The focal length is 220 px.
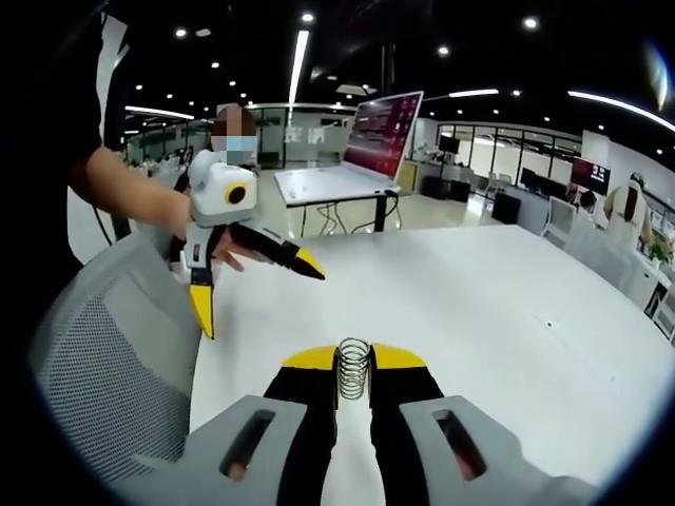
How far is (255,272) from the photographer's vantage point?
43.2 centimetres

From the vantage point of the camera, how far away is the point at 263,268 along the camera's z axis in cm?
44.9

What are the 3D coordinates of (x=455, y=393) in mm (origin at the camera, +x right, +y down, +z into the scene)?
(133, 176, 207)

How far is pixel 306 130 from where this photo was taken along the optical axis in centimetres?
511.5

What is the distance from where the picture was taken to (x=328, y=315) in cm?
33.7

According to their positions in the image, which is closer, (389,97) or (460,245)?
(389,97)

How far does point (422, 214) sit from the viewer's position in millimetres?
3516

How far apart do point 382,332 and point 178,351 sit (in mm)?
292

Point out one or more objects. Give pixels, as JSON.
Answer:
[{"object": "spring", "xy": [353, 369]}]

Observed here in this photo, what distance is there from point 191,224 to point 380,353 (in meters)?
0.23

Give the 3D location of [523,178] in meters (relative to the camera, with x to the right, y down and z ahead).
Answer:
(3.781, -1.503, 3.482)

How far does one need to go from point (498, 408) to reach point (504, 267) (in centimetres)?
43.4

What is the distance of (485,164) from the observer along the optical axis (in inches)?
185.37

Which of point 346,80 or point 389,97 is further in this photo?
point 346,80

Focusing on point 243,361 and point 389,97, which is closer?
point 243,361

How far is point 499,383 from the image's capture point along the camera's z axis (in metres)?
0.21

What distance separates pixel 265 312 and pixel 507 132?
20.859ft

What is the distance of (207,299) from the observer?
16.7 centimetres
